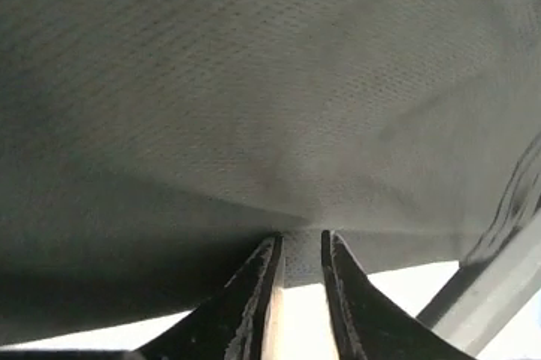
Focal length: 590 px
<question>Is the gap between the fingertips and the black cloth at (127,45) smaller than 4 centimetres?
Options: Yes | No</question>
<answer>No</answer>
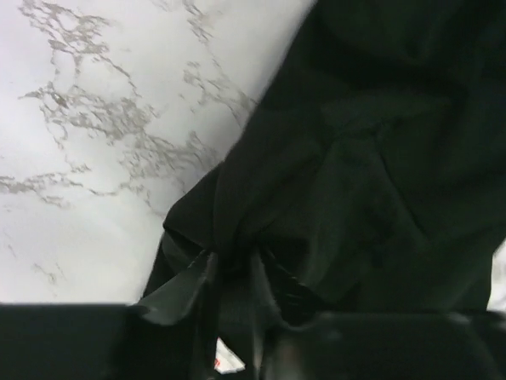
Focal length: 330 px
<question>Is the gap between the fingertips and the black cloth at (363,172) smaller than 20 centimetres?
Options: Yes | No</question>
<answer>Yes</answer>
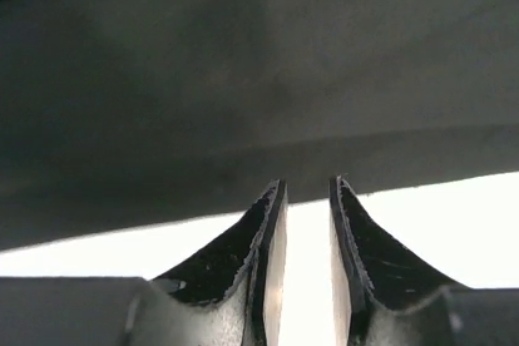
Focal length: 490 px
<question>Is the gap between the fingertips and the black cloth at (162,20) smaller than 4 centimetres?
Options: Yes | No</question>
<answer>No</answer>
